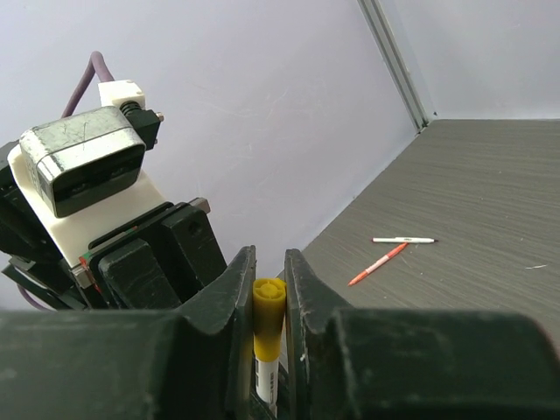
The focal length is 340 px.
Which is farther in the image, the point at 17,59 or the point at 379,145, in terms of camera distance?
the point at 379,145

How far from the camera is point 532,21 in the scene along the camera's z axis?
0.593 meters

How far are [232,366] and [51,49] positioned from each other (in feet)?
2.308

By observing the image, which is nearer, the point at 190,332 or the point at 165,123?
the point at 190,332

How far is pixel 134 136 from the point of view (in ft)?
0.490

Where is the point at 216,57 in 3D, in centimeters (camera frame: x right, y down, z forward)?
(-11.9, -31.8, 69.4)

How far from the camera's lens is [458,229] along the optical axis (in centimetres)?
60.2

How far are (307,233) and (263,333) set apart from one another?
773 mm

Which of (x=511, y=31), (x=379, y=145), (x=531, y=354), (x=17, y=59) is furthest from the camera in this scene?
(x=379, y=145)

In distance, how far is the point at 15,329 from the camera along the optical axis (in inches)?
1.29

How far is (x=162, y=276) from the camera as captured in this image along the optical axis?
0.547 feet

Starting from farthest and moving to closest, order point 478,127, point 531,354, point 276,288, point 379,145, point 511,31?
1. point 379,145
2. point 478,127
3. point 511,31
4. point 276,288
5. point 531,354

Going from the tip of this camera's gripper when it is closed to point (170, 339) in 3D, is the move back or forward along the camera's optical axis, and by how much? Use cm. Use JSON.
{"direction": "back", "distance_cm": 11.1}

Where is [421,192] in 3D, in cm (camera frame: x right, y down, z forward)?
(31.2, -4.7, 73.1)

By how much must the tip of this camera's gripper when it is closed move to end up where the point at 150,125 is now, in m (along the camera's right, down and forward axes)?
(-0.057, -0.060, 0.012)

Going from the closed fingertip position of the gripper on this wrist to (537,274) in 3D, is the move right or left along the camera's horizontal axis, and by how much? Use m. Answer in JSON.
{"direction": "right", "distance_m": 0.366}

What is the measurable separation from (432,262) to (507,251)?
0.110 meters

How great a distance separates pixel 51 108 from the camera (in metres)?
0.602

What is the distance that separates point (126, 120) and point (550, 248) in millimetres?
576

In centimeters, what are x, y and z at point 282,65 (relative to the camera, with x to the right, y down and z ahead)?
(1.5, -32.8, 75.5)

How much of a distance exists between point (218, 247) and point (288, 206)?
0.664 meters

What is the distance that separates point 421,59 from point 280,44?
35.4cm

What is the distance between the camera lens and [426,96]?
0.895 m

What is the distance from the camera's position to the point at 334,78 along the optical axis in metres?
0.819

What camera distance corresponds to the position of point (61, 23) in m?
0.576

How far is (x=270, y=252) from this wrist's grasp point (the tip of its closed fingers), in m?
0.714

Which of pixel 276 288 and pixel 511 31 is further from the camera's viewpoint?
pixel 511 31
